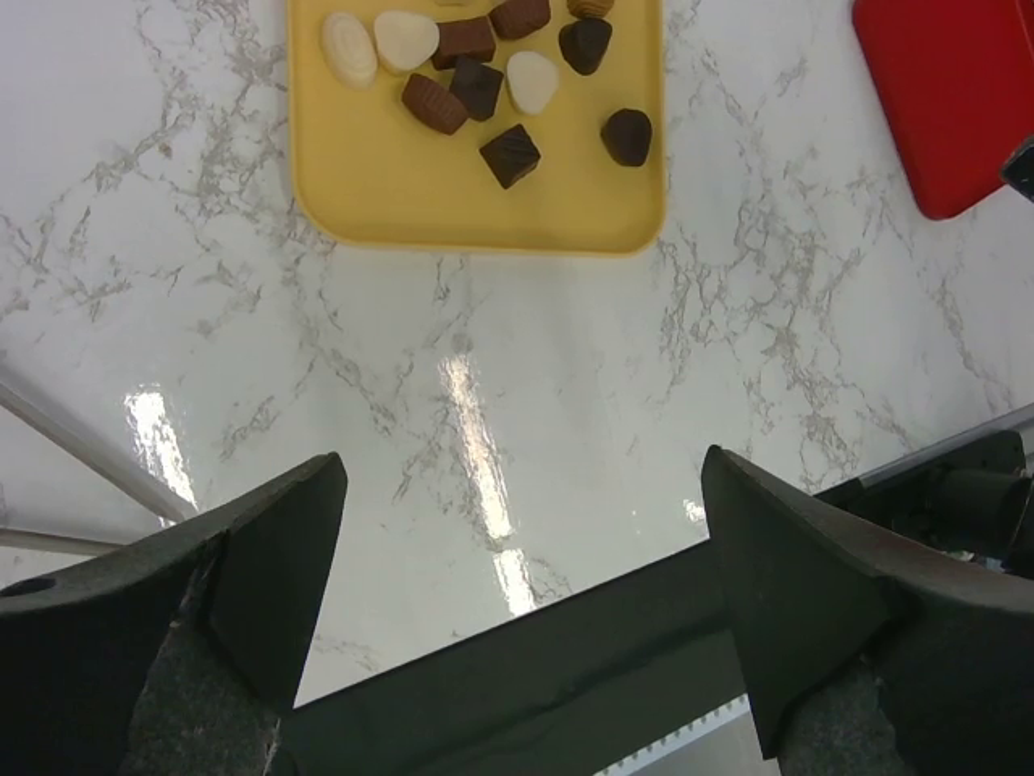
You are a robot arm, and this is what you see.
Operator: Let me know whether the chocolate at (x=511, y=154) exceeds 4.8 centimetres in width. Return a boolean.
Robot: False
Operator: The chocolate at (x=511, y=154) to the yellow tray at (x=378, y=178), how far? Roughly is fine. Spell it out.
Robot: Eight centimetres
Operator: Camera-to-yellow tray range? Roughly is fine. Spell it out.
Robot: Thirty-four centimetres
